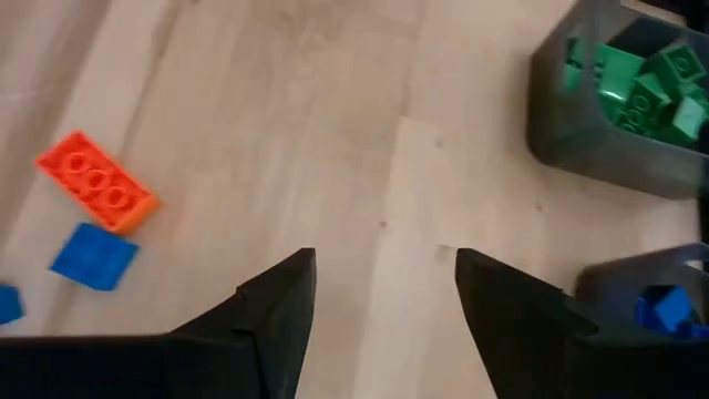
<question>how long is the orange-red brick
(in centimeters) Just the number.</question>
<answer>6.8</answer>
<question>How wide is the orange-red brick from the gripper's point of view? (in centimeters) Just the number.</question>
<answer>3.2</answer>
